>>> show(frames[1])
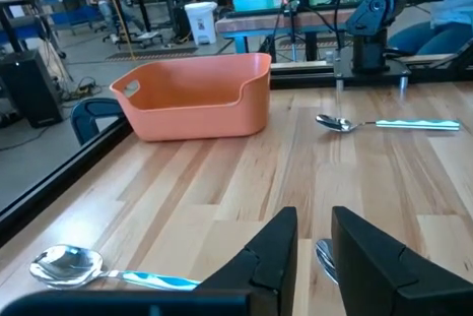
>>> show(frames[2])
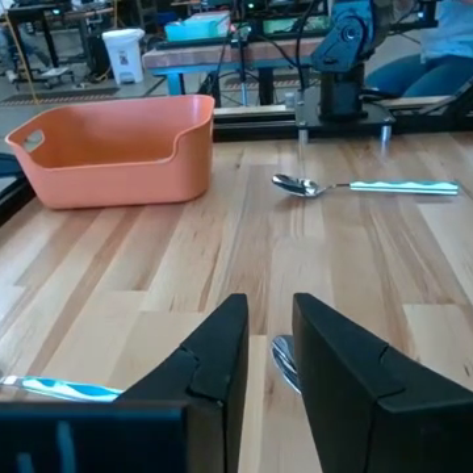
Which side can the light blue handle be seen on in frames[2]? Left
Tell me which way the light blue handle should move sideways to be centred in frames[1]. Right
